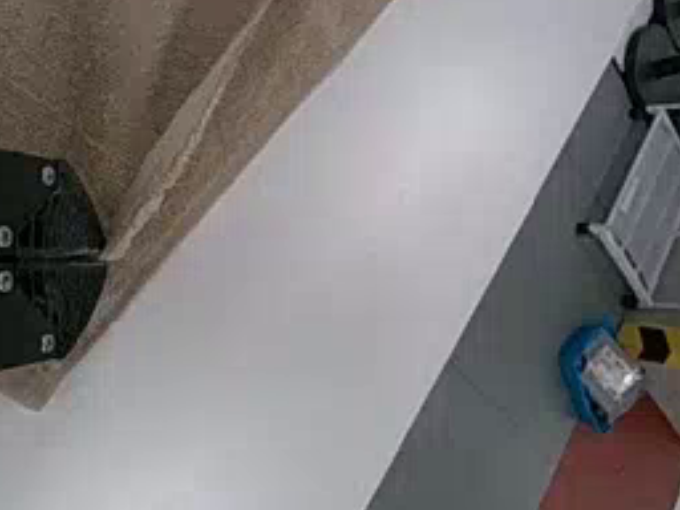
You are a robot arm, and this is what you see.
what depth is point <163, 118> at
Use a full sentence.
Answer:
The distance from the camera to point <163, 118> is 9.8 inches.
Which is at a greater distance from the camera, point <622, 333> or point <309, 120>? Use a full sentence.
Answer:
Between point <622, 333> and point <309, 120>, the one lying at greater depth is point <622, 333>.
Where along the depth axis is point <11, 421>, counting from the camera? Use a full sentence.
Answer:
From the viewpoint of this photo, point <11, 421> is 8.5 inches away.
Let me know the depth of point <258, 370>. Use a full sentence.
Answer:
The picture puts point <258, 370> at a depth of 11.1 inches.
